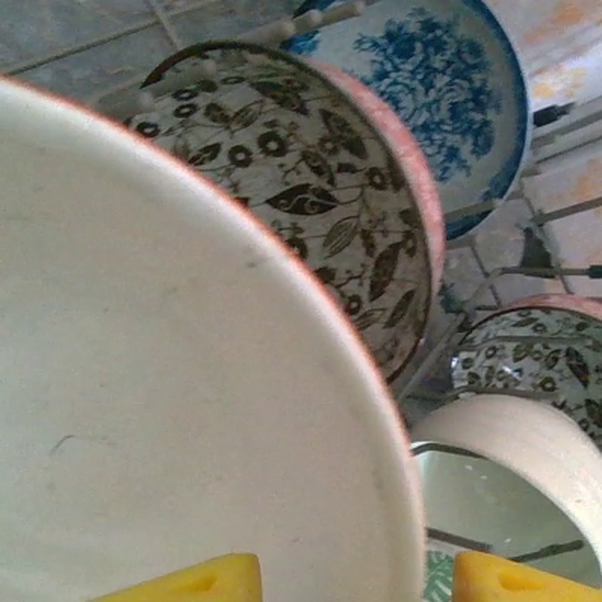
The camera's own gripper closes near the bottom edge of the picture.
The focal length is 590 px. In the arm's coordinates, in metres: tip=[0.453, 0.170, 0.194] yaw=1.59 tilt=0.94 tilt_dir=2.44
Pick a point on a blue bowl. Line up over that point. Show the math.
Blue bowl: at (439, 59)
Where the gripper would land: (359, 580)
Offset right in the image ≈ 0.122 m
Offset up in the image ≈ 0.206 m
Image right, in the arm's axes = (cos(yaw), sin(yaw)) = (cos(1.59), sin(1.59)) = (-0.019, 1.000)
Image up, in the arm's axes = (-sin(yaw), cos(yaw)) = (-1.000, -0.019)
Move = offset right × image right + offset up × image up = 0.122 × (-0.019, 1.000) + 0.206 × (-1.000, -0.019) = (-0.208, 0.118) m
New position = tip + move = (0.453, 0.170) + (-0.208, 0.118) = (0.245, 0.288) m
Length of the move = √((-0.208)² + 0.118²) = 0.239 m
Lined up already (within 0.02 m)? 0.239 ≥ 0.02, so no
